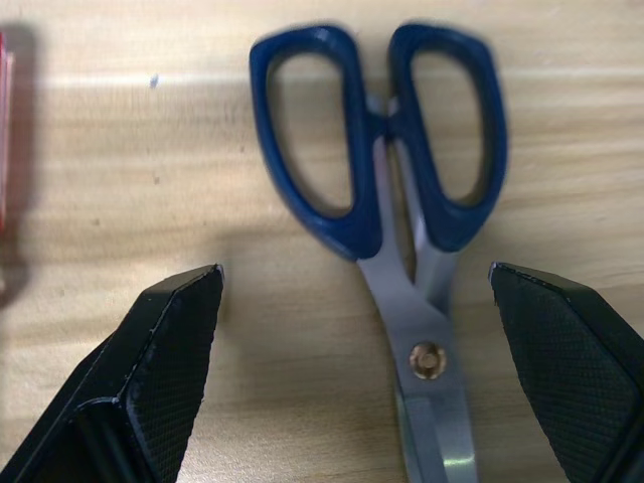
Prompt: dist the spot at pixel (x=332, y=380) to the dark-handled scissors at (x=387, y=201)?
Response: 5.8 cm.

Prompt: Roughly how far is the spot at pixel (x=337, y=59) from the spot at pixel (x=469, y=205) in the actual scene?
Response: 6.8 cm.

Prompt: If I'm looking through this camera, how far away is the dark-handled scissors at (x=387, y=201)?
Response: 12.6 cm.

Prompt: So how far is the spot at pixel (x=237, y=212) from the spot at pixel (x=353, y=106)?
Response: 5.2 cm.

Prompt: Work out which of the spot at pixel (x=300, y=339) and the spot at pixel (x=337, y=59) is closer to the camera.
Response: The spot at pixel (x=300, y=339).

Prompt: Length of the straight line joining the spot at pixel (x=300, y=339) and the spot at pixel (x=468, y=183)?
Response: 7.9 cm.

Prompt: Can you tell how far the spot at pixel (x=332, y=380) is from the camera?
Response: 11.6 cm.

